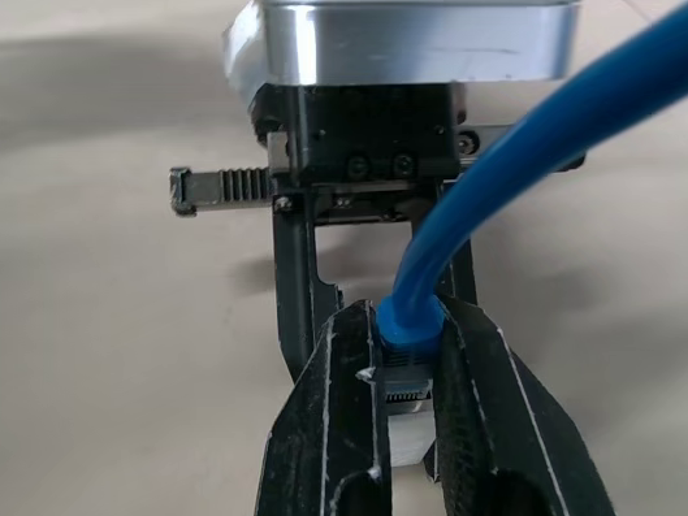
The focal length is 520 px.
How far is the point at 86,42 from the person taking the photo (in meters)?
0.25

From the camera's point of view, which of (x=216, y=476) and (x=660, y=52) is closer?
(x=660, y=52)

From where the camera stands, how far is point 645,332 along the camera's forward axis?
6.07 inches

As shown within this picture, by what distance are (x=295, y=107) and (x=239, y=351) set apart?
75 mm

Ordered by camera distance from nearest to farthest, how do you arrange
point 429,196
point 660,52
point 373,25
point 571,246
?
point 660,52 → point 373,25 → point 429,196 → point 571,246

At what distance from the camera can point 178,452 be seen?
0.434 ft

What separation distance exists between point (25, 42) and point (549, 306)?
26.7cm

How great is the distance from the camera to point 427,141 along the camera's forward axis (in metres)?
0.11

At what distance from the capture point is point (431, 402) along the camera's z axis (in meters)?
0.09

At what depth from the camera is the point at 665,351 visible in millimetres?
151

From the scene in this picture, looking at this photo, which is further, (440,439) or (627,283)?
(627,283)

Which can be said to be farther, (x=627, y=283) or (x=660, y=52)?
(x=627, y=283)

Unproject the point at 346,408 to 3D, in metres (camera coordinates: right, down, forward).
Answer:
(0.000, 0.019, 0.065)

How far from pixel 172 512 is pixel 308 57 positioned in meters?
0.11

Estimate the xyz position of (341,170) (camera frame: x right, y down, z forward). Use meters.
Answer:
(-0.001, -0.018, 0.109)

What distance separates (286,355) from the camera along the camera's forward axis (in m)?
0.12

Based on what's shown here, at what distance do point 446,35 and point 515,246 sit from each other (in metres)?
0.11

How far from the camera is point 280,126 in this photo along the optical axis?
0.381 ft

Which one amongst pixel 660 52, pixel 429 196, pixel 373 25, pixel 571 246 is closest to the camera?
pixel 660 52

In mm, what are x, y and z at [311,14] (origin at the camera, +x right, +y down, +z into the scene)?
(-5, -35, 75)

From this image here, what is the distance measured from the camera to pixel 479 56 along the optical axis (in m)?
0.08

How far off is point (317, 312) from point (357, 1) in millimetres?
69

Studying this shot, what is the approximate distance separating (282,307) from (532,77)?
73mm
